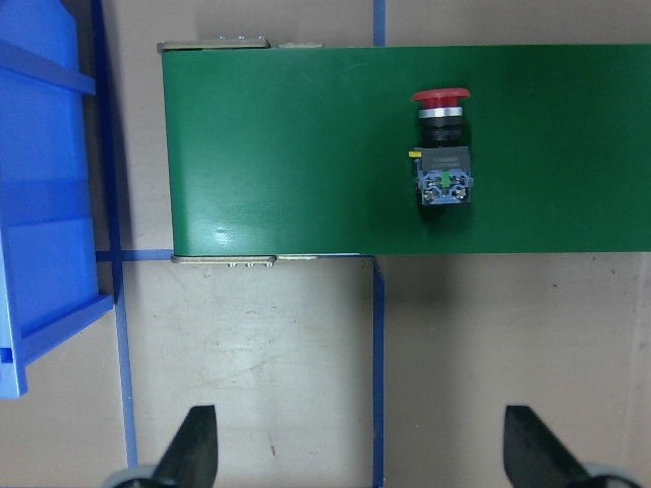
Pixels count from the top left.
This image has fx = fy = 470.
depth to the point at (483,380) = 445 millimetres.
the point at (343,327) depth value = 439 millimetres.
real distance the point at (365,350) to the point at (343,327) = 30 millimetres.
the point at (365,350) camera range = 442 millimetres.
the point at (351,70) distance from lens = 338 millimetres.
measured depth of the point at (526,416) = 135 millimetres.
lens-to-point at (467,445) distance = 456 millimetres.
